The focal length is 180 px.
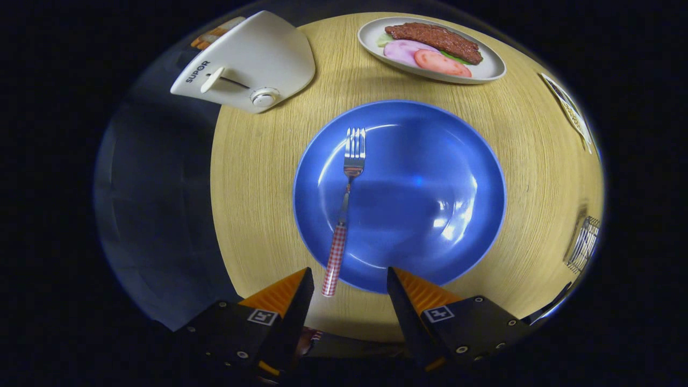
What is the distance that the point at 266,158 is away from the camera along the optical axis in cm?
23.8

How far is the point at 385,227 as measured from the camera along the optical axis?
0.180 meters

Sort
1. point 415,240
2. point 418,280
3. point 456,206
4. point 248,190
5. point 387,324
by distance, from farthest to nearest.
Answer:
1. point 248,190
2. point 387,324
3. point 415,240
4. point 456,206
5. point 418,280

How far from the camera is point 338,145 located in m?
0.177

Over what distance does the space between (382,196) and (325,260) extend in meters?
0.102

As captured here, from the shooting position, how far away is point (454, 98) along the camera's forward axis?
0.139 m

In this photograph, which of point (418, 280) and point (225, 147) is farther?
point (225, 147)

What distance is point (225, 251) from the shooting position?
334mm

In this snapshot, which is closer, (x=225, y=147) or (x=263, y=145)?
(x=263, y=145)

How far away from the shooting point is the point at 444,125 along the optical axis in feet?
0.434

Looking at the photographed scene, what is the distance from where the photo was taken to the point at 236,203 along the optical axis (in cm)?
28.3

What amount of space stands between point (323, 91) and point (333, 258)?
0.766 feet

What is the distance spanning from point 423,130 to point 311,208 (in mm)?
152

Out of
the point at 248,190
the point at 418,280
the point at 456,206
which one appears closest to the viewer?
the point at 418,280

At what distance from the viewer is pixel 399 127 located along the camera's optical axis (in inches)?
6.18

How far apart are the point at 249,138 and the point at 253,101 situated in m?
0.100

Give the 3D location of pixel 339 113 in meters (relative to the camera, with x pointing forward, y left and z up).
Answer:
(0.189, 0.011, 0.121)

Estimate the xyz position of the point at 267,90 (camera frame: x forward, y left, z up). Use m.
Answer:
(0.157, 0.100, 0.155)

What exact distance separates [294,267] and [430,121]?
0.286 metres

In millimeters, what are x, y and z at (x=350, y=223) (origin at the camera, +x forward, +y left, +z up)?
(192, -2, -29)

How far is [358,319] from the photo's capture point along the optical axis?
0.728 ft

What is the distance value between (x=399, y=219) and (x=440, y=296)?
0.102 metres
